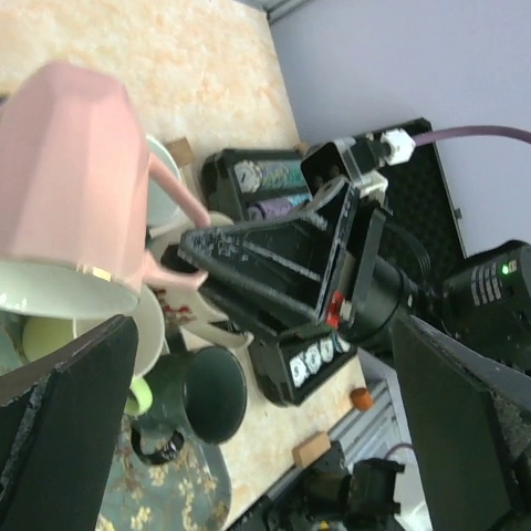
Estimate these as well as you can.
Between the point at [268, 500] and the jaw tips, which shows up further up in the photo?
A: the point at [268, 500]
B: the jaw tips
B
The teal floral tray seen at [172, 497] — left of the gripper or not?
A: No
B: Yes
B
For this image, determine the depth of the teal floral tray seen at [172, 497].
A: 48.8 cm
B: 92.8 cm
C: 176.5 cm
A
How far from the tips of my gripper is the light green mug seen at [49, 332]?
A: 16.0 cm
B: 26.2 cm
B
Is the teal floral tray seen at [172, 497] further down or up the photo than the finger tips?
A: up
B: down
B
